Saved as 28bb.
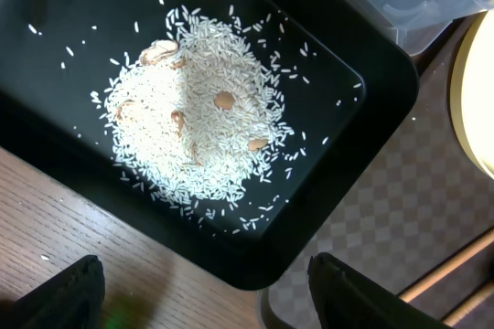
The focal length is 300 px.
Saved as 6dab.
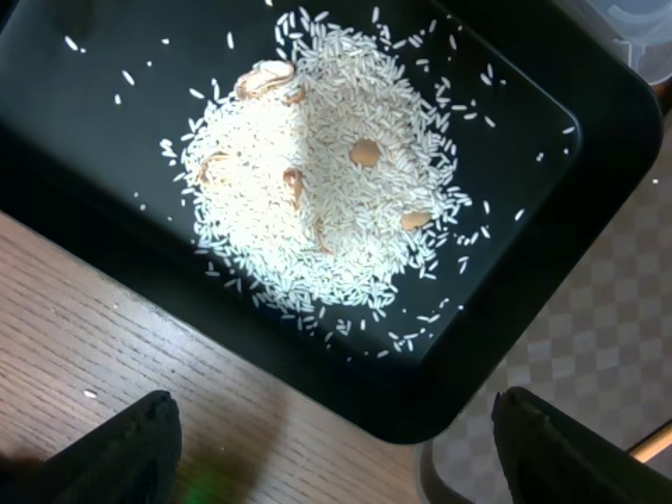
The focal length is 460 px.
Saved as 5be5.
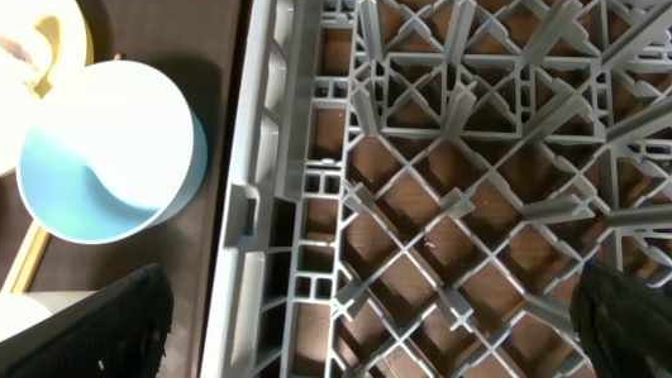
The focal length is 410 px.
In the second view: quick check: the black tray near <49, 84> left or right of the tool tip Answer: Left.
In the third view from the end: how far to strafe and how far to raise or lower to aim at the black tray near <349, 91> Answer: Right by 10.9 cm, then up by 2.4 cm.
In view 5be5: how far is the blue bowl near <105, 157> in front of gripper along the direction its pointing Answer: 20.0 cm.
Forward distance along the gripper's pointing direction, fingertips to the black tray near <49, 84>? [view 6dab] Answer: 14.2 cm.
